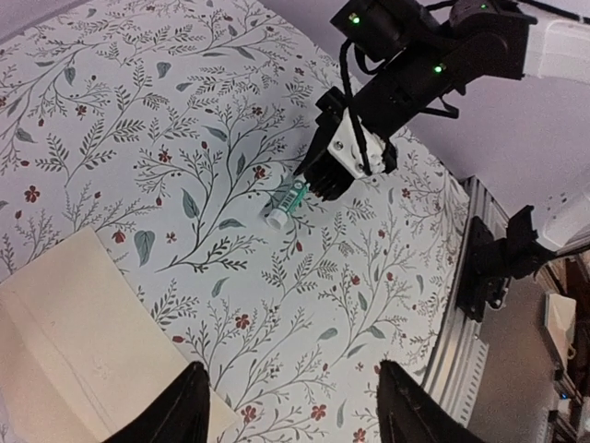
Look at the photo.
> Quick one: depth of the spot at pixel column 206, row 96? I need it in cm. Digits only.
35.5
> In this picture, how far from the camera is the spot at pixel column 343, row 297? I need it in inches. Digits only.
13.3
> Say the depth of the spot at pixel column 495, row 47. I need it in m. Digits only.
0.188
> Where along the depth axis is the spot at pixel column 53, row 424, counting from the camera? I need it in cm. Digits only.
16.7
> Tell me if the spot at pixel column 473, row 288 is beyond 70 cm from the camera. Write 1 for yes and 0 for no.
0
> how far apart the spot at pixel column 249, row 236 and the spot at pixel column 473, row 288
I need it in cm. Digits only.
37.1
